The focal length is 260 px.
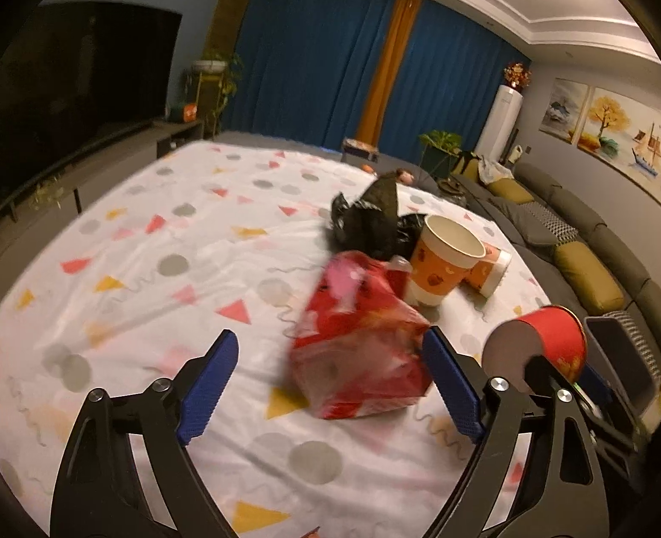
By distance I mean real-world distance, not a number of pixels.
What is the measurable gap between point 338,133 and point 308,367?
3133 millimetres

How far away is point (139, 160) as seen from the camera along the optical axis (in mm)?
1022

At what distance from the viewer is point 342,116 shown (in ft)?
8.762

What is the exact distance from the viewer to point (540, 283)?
1066mm

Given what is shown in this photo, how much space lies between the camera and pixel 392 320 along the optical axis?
0.130 metres

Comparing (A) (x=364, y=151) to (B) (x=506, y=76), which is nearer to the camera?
(A) (x=364, y=151)

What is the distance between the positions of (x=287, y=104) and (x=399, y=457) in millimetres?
3239

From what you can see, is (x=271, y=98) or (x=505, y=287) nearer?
(x=505, y=287)

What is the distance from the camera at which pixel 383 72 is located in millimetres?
2286

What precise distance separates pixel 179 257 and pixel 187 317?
7.4 cm

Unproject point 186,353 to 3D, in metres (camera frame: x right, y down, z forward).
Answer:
(-0.102, 0.060, 0.156)

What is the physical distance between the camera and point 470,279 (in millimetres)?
295

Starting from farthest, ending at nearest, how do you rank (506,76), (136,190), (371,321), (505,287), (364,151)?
(506,76) → (364,151) → (505,287) → (136,190) → (371,321)

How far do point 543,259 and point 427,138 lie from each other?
114.8cm

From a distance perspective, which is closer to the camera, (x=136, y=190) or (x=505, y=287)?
(x=136, y=190)

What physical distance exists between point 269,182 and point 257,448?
365 mm

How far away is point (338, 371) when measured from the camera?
142 millimetres

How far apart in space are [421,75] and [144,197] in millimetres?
3231

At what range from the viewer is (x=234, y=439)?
0.124 m

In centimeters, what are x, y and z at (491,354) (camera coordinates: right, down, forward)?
(10.6, 5.7, 14.1)

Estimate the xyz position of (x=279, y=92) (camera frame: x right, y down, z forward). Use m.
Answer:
(-0.601, -2.056, 2.481)

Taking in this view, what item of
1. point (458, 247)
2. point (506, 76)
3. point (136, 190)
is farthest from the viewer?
point (506, 76)

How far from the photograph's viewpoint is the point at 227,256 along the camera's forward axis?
240 mm
